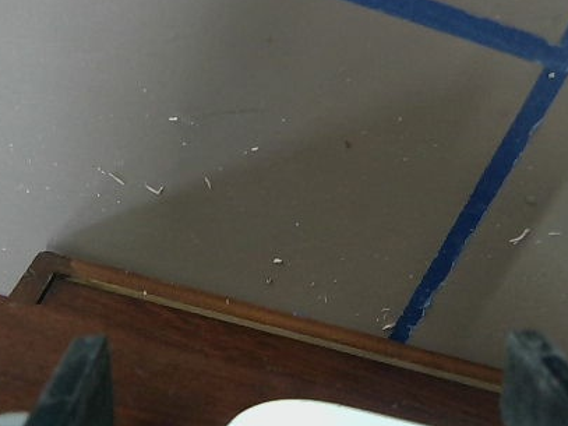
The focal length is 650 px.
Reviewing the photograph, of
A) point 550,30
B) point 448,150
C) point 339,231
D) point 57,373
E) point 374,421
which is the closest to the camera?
point 57,373

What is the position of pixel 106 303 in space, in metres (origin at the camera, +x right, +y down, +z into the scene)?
(-0.082, 0.042, 0.300)

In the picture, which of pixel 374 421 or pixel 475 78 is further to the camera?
pixel 475 78

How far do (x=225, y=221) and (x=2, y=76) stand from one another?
115mm

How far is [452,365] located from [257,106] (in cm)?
16.2

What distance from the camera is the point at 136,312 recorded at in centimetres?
30.1

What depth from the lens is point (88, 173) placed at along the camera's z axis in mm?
291

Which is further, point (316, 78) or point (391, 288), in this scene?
point (391, 288)

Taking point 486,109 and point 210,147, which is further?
point 210,147

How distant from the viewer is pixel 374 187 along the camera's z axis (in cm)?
28.2

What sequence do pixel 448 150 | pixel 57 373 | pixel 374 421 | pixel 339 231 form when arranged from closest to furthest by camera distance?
1. pixel 57 373
2. pixel 374 421
3. pixel 448 150
4. pixel 339 231

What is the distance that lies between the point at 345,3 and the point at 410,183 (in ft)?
0.272

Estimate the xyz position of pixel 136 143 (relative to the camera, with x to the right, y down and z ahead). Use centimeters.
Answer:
(-6.4, -3.0, 28.0)

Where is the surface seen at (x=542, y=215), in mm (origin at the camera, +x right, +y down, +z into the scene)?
(110, 1, 283)

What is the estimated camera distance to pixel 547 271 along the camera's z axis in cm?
29.9

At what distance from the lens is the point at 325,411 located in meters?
0.184

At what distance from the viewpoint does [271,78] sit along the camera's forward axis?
0.845 ft

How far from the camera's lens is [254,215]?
296mm

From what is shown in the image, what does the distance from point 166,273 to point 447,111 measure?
0.154 meters

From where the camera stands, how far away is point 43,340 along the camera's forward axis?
0.887ft

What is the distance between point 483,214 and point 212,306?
132 millimetres

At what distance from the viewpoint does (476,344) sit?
12.93 inches

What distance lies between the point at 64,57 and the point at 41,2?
2.4 centimetres
